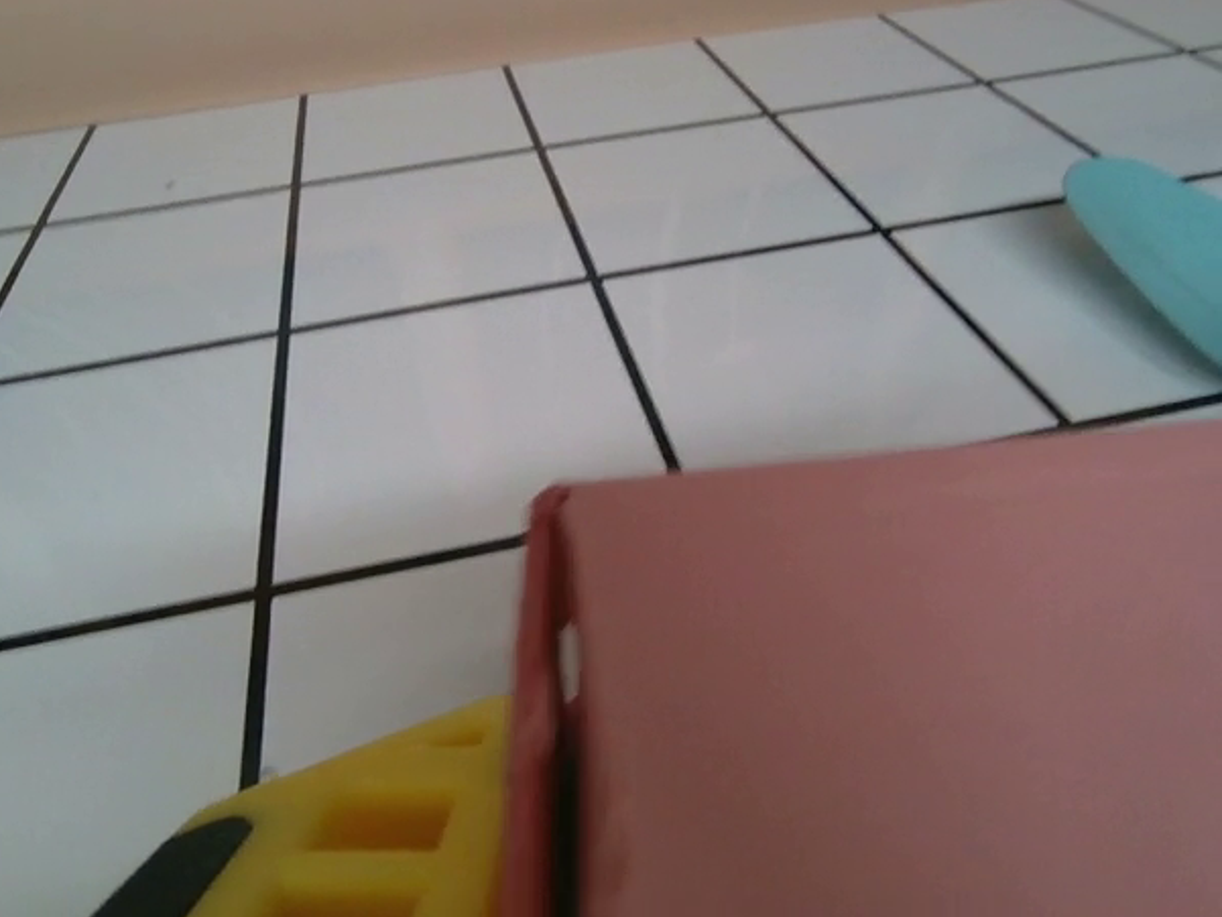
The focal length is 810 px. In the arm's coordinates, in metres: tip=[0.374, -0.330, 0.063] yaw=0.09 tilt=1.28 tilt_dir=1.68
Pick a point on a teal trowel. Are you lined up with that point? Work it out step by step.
Teal trowel: at (1151, 222)
Going straight down, the gripper lands at: (590, 896)
Error right in the picture: about 0.165 m
Error up in the picture: about 0.167 m
Picture right, in the arm's axes = (cos(yaw), sin(yaw)) = (cos(0.09), sin(0.09)) = (0.996, 0.090)
Picture up, in the arm's axes = (-sin(yaw), cos(yaw)) = (-0.090, 0.996)
Move = error right * picture right + error up * picture up = 0.165 * (0.996, 0.090) + 0.167 * (-0.090, 0.996) = (0.149, 0.181) m
Target = tip + move = (0.374, -0.330) + (0.149, 0.181) = (0.523, -0.149) m
Distance to move = sqrt(0.149^2 + 0.181^2) = 0.234 m
Lined up (within 0.02 m)? 0.234 >= 0.02, so no
